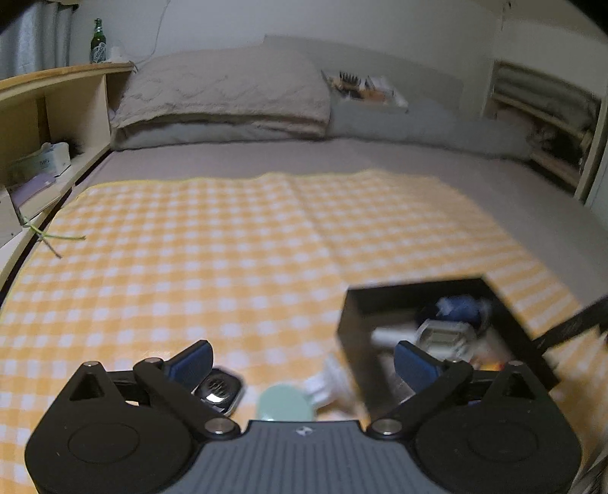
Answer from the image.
measured depth of point x=495, y=122: 116 centimetres
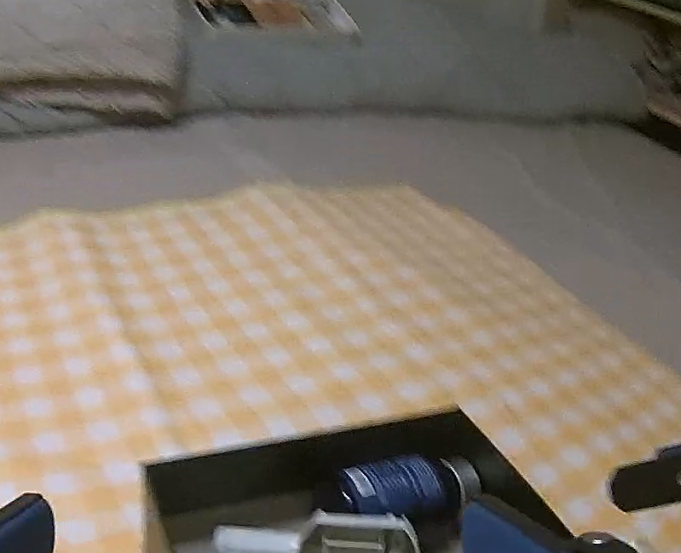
measured depth of point x=9, y=548: 10 centimetres
